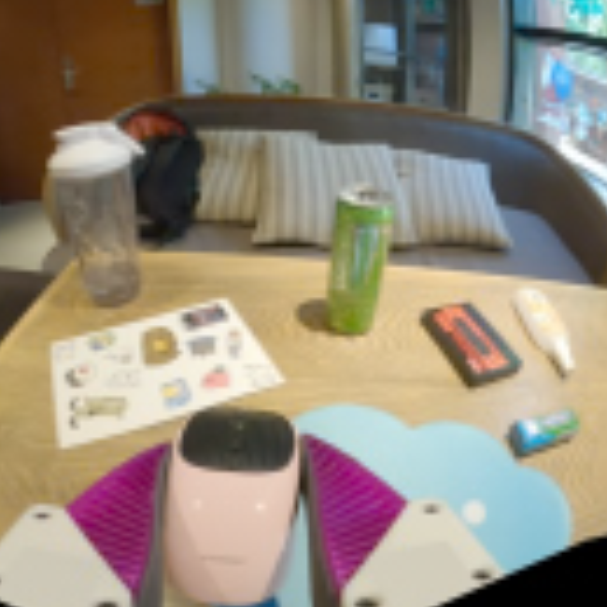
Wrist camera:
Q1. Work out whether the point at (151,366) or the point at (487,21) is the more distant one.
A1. The point at (487,21), it's more distant.

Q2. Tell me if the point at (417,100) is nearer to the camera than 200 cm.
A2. no

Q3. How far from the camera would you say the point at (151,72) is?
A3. 245.9 cm from the camera.

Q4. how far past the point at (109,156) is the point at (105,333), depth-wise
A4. By about 5.8 cm.

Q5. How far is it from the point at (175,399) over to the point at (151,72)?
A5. Straight line: 289.6 cm.

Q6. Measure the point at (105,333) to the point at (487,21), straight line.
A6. Around 268.4 cm.

